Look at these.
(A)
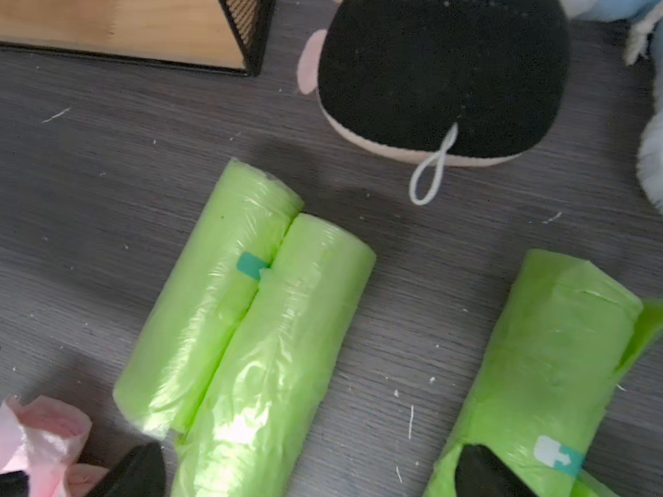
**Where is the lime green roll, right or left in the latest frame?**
Right

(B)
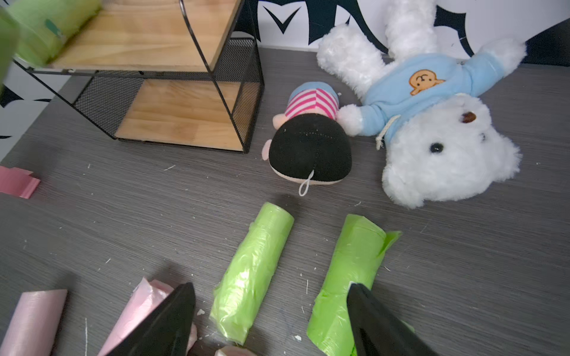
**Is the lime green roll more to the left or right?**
Left

